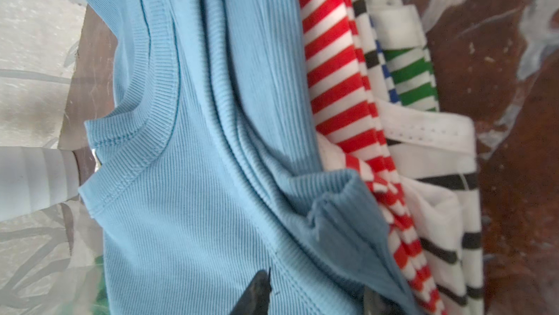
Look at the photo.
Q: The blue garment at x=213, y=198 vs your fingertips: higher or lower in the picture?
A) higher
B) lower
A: A)
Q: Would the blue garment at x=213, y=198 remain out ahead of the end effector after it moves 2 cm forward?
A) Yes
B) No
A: A)
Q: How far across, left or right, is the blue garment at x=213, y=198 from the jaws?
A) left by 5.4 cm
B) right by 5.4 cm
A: A)
